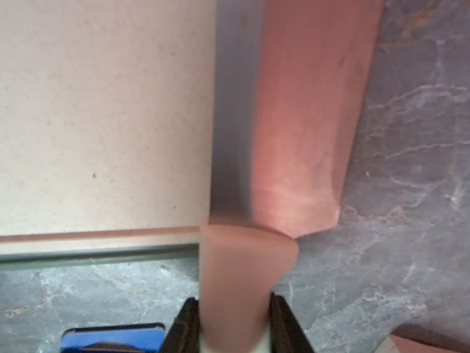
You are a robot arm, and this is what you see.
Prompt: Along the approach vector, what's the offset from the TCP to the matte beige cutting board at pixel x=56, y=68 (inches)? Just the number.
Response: 0.3

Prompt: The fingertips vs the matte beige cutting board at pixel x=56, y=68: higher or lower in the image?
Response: lower

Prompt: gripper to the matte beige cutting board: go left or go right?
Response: left

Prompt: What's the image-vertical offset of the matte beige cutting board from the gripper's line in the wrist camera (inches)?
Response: up: 3.3

